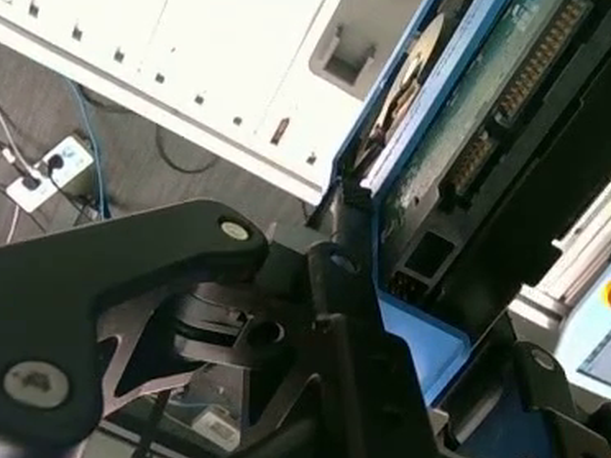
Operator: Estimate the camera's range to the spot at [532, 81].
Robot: 4.5 in
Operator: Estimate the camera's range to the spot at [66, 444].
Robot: 2.6 in
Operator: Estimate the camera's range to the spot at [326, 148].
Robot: 25.7 in
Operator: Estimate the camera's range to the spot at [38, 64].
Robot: 59.8 in
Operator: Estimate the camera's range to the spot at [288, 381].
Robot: 3.9 in
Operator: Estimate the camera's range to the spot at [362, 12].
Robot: 23.0 in
